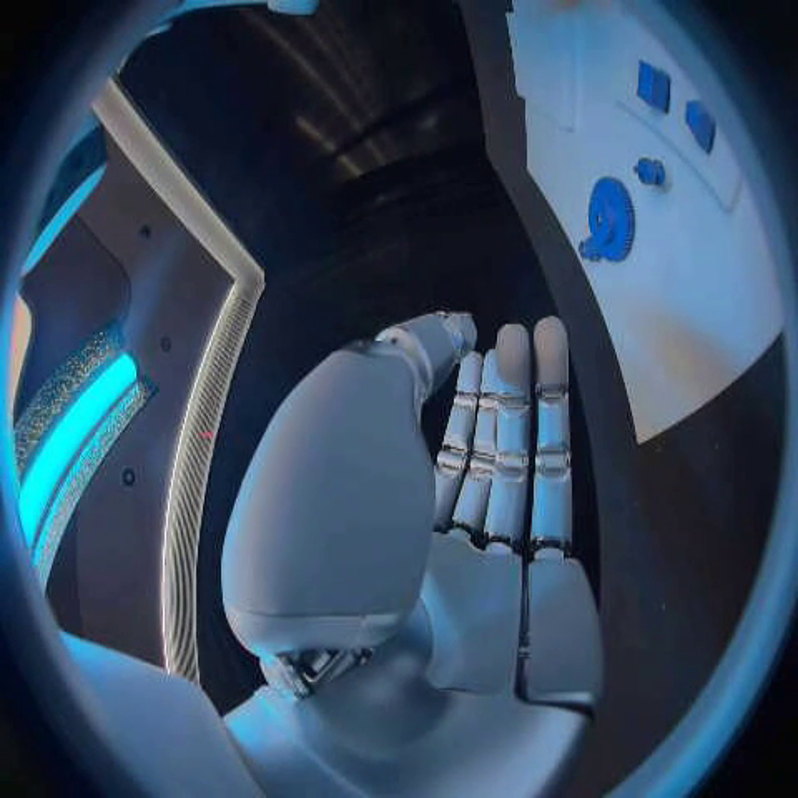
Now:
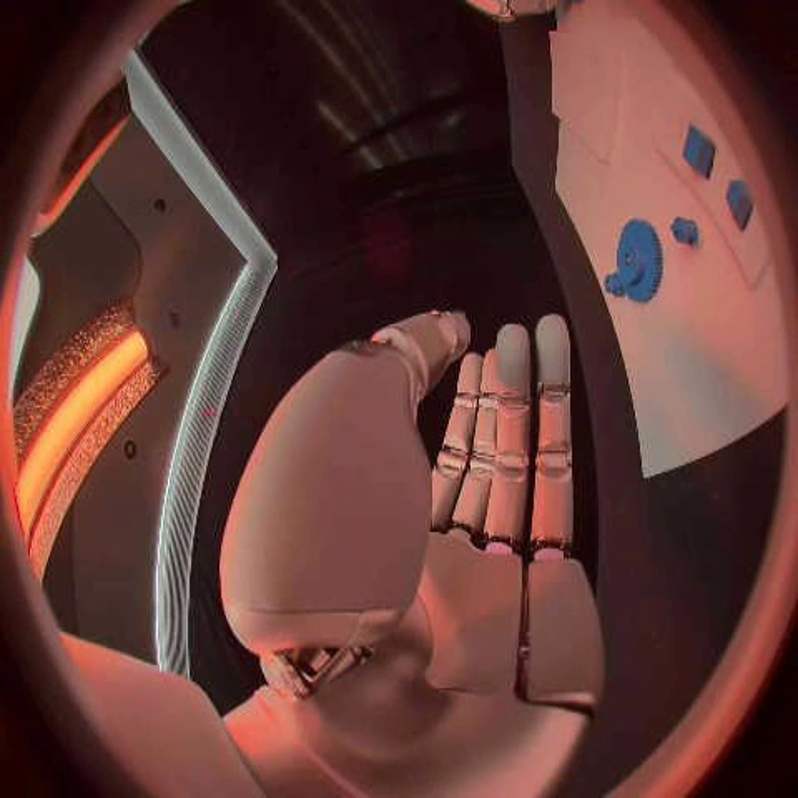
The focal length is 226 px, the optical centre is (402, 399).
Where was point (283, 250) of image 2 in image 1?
[269, 266]
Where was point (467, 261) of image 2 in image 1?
[451, 257]
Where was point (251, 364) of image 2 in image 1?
[245, 381]
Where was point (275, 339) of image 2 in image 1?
[266, 354]
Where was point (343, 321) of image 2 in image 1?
[332, 329]
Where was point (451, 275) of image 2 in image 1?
[436, 272]
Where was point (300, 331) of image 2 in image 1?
[290, 344]
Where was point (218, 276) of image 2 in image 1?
[207, 297]
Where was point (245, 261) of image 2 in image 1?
[232, 280]
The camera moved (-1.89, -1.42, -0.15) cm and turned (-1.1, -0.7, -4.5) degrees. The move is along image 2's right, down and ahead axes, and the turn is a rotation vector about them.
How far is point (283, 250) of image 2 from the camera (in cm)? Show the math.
Same point in image 1: (269, 266)
Lens distortion: too large to triangulate
Depth by eye ≈ 161.0 cm
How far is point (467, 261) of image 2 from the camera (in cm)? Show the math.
Same point in image 1: (451, 257)
Lens distortion: too large to triangulate
Depth by eye ≈ 83.4 cm
